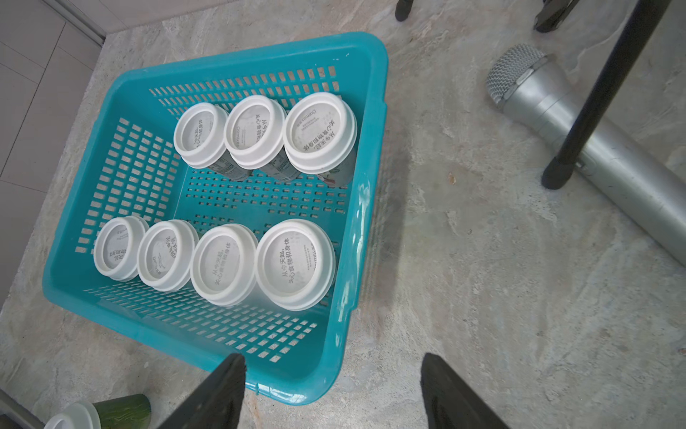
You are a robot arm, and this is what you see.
Quick one: the spot at (153, 139) nearer the lens than the silver microphone at pixel (556, 122)? Yes or no? No.
Tell me by how much the spot at (503, 207) is farther from the camera than the spot at (300, 297). Answer in a sentence. How much farther the spot at (503, 207) is than the spot at (300, 297) from the camera: 39 millimetres.
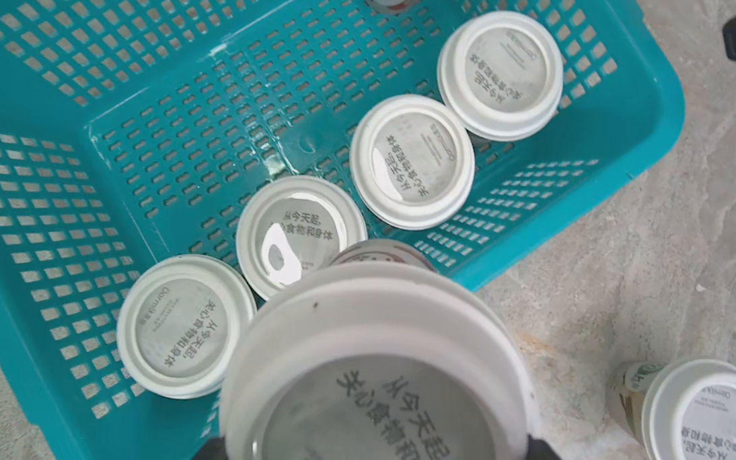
Quick one: the spot at (42, 184) nearer the lens than the white-lidded yogurt cup at pixel (376, 377)? Yes or no? No.
